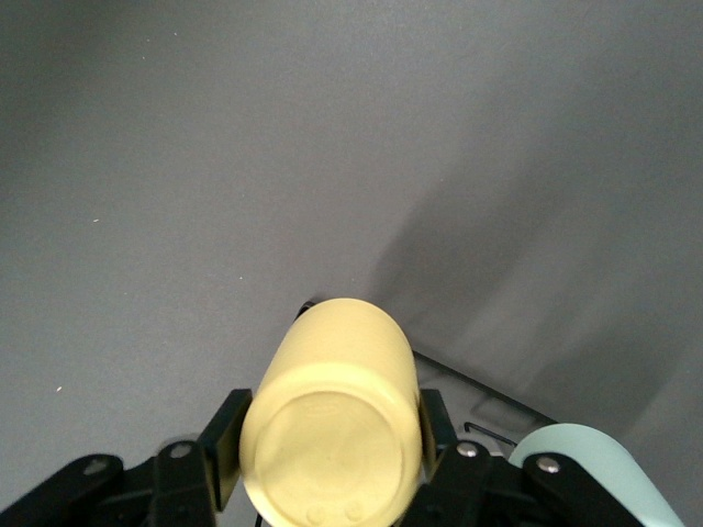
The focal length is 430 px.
- how far is it the surface at <43, 402> to the surface at <392, 215>
Answer in centimeters. Use a full sentence.
- The distance separating the surface at <43, 402> and the surface at <392, 215> is roughly 29.6 cm.
- Depth reading at the surface at <162, 203> in centimeters? Use a full sentence.
- The distance between the lens and the surface at <162, 203> is 30.0 cm.
- Is it the surface at <283, 427> or the surface at <397, 234> that's closer to the camera? Use a full sentence.
- Looking at the surface at <283, 427> and the surface at <397, 234>, what sits nearer the lens is the surface at <283, 427>.
- Straight-line distance, the surface at <283, 427> to the surface at <604, 236> in centimeters? Use a full sentence.
- The real-world distance between the surface at <283, 427> and the surface at <604, 236> is approximately 27.0 cm.
